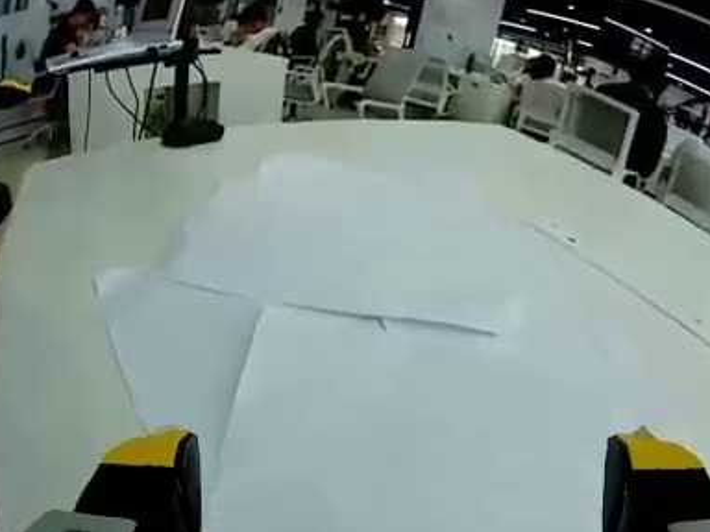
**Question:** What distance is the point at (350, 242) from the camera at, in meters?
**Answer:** 0.350m

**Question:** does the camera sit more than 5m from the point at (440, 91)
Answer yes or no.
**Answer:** no

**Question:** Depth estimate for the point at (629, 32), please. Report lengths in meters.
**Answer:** 1.879m

